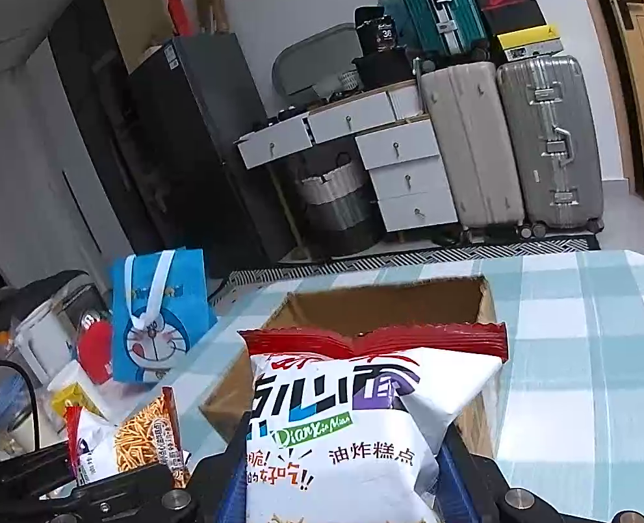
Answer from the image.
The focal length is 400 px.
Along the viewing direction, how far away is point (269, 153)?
2.34 metres.

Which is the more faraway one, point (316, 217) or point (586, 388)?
Point (316, 217) is farther.

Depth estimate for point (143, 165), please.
Estimated at 3.16 metres.

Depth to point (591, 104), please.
The camera is 1.86 metres from point (591, 104).

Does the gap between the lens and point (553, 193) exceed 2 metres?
no

